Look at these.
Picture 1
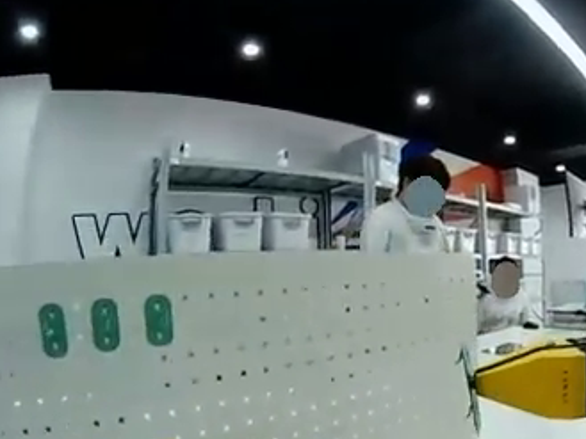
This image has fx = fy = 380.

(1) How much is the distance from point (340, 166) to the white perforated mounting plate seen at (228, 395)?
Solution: 10.1 ft.
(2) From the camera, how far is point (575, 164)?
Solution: 14.5 ft.
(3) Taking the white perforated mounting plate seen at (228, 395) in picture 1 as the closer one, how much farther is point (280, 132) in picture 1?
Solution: 9.6 ft.
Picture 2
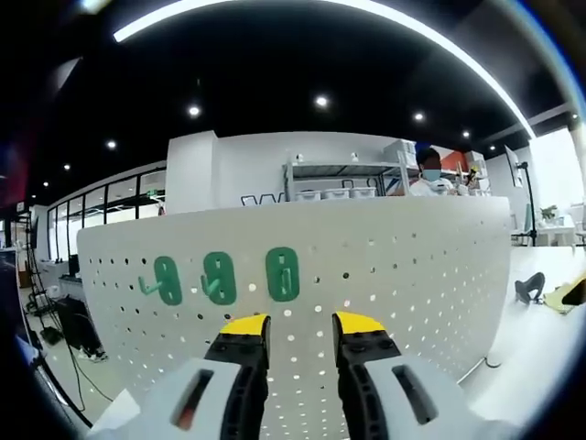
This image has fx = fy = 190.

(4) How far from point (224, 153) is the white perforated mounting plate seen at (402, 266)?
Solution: 9.4 ft.
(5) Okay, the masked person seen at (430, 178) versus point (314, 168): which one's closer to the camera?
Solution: The masked person seen at (430, 178).
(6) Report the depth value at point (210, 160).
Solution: 7.4 ft.
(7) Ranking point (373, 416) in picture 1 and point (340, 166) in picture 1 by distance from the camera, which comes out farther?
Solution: Point (340, 166) in picture 1.
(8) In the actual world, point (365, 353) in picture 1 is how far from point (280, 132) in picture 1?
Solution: 9.8 ft.
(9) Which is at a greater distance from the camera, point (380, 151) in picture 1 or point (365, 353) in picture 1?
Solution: Point (380, 151) in picture 1.
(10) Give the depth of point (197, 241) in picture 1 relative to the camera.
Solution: 7.3 ft.
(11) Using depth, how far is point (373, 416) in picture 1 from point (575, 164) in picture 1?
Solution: 19.0 ft.
